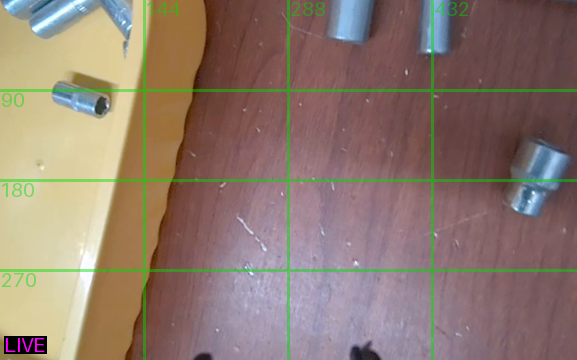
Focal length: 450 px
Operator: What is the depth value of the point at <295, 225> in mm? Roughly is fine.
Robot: 189 millimeters
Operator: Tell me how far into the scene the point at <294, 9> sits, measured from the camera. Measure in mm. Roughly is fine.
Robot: 175 millimeters
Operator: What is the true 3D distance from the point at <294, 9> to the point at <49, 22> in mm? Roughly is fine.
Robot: 112 millimeters
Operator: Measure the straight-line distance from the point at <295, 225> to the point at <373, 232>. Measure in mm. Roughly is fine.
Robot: 32 millimeters
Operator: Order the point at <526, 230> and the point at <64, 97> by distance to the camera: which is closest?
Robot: the point at <526, 230>
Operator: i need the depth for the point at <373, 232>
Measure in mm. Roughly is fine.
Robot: 180 millimeters
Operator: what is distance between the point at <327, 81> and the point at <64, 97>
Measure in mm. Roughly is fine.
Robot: 119 millimeters
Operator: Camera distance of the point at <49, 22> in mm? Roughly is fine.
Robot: 197 millimeters
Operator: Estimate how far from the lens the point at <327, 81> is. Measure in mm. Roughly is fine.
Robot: 176 millimeters
